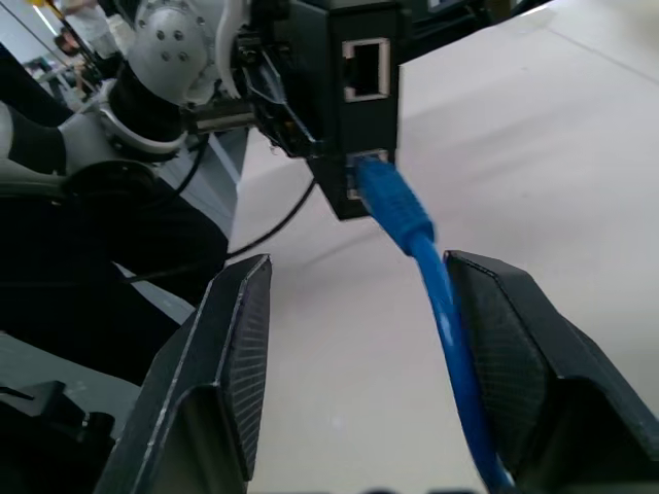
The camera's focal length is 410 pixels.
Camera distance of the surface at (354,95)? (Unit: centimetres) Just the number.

11.2

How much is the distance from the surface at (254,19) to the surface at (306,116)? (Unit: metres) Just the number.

0.069

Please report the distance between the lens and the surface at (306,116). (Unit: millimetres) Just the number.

130

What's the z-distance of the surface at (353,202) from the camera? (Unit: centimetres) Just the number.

13.6

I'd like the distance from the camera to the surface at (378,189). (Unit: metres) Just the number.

0.112

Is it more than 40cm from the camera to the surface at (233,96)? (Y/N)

N.

